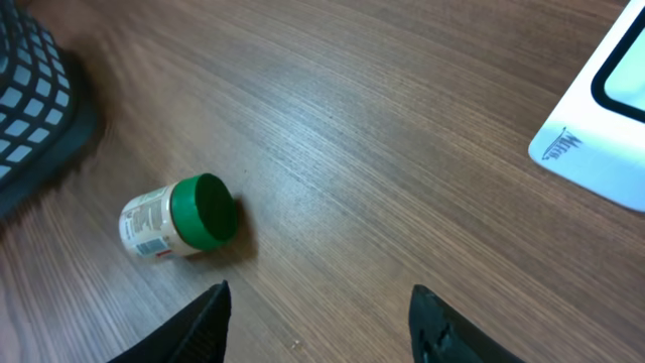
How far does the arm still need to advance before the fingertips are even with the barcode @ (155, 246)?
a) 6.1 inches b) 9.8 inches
a)
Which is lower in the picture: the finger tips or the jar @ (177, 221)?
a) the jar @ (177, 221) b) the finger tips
b)
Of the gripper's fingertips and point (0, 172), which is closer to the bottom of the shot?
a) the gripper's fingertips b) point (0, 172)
a)
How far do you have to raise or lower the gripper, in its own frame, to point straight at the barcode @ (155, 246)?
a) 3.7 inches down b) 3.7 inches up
a)
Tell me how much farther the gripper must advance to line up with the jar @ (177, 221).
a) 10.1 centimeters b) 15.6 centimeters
b)
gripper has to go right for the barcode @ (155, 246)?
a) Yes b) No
b)
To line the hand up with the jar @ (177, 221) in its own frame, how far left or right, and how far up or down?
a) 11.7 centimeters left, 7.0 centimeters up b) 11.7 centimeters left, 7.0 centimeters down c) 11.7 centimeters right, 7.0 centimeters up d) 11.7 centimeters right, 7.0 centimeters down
b)
